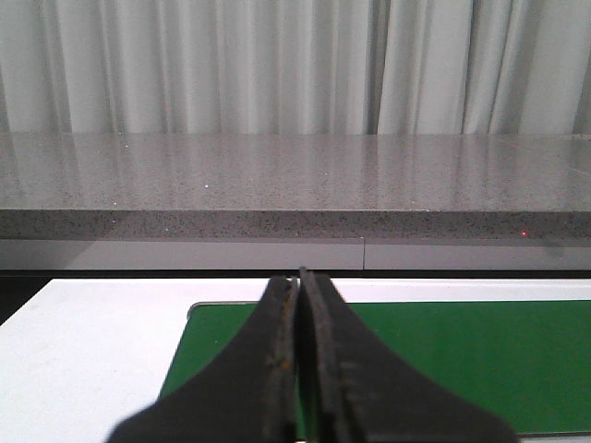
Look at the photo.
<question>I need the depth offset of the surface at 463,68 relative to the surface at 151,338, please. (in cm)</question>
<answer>~60.8cm</answer>
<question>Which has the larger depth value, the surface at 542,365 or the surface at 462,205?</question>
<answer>the surface at 462,205</answer>
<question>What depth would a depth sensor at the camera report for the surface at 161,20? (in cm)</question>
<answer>~106.1cm</answer>
